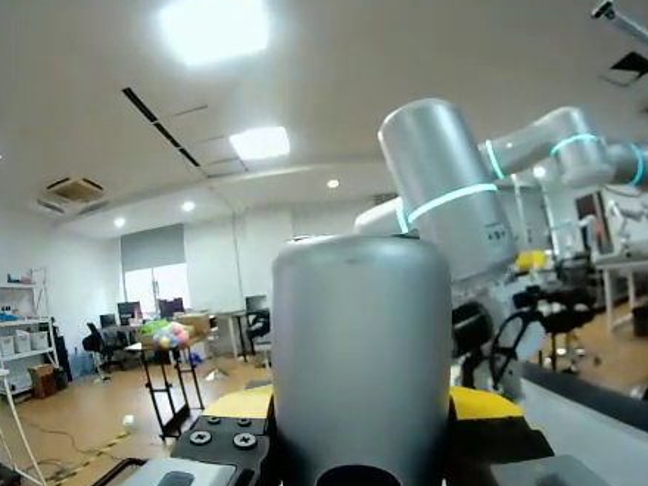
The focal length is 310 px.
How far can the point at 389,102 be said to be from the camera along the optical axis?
2.827 meters

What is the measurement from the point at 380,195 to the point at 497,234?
5.169 meters

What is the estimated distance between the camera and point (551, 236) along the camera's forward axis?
414.3 centimetres

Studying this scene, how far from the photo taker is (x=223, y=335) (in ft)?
15.848

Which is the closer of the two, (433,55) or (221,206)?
(433,55)

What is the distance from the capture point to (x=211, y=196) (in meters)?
4.406

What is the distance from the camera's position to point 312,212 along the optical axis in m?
5.023

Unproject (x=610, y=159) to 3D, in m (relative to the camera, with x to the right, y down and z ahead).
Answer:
(0.624, -0.200, 0.457)

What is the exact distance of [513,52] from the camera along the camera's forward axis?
1.916 meters

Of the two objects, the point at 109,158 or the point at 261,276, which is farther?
the point at 261,276

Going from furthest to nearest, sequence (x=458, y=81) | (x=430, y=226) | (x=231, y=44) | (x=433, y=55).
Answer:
(x=458, y=81)
(x=433, y=55)
(x=231, y=44)
(x=430, y=226)

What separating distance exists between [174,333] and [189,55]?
1.871 metres

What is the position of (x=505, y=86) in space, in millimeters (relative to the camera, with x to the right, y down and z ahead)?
(1736, -1601, 2429)

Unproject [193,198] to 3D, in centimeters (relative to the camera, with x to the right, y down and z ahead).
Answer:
(-194.2, -66.6, 431.6)

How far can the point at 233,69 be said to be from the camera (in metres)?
2.049

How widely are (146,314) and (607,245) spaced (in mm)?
8175

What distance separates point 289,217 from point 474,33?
3826mm

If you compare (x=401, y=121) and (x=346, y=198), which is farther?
(x=346, y=198)

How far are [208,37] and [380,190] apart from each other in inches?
162.54

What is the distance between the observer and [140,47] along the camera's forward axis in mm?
1495

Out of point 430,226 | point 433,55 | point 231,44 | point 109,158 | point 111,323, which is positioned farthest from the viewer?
point 111,323

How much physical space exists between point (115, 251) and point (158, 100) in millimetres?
4114

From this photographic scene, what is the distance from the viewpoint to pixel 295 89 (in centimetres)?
245.5
